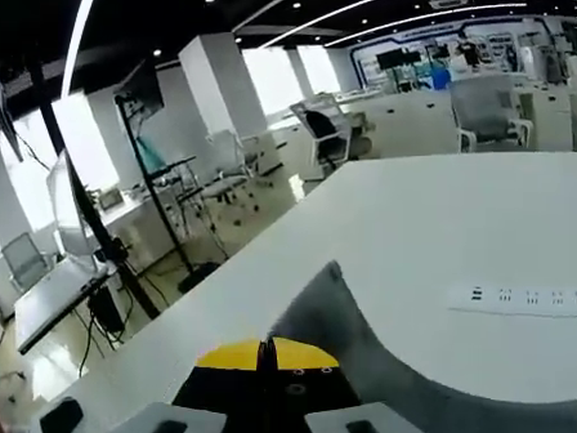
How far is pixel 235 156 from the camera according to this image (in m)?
3.089

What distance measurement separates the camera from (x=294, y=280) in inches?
18.02

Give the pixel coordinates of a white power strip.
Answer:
(529, 298)

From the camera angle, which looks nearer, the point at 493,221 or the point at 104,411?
the point at 104,411

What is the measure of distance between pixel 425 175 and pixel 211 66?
4112 millimetres

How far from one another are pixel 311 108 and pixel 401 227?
2.240m

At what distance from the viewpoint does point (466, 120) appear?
1651 mm

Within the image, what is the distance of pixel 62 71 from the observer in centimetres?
237.7

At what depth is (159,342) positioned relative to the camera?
39.1 centimetres

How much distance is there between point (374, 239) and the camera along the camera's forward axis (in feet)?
1.607

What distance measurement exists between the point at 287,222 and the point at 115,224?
155.6 cm

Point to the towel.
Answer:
(439,401)

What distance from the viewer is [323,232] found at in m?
0.573

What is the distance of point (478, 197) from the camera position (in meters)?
0.477

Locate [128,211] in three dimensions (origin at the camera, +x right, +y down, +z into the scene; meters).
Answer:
(-1.156, -0.035, 1.742)

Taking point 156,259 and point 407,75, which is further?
point 407,75

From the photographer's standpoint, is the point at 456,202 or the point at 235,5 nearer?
the point at 456,202

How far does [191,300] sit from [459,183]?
646 mm

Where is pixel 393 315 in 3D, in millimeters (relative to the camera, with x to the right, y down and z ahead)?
(137, 125, 317)
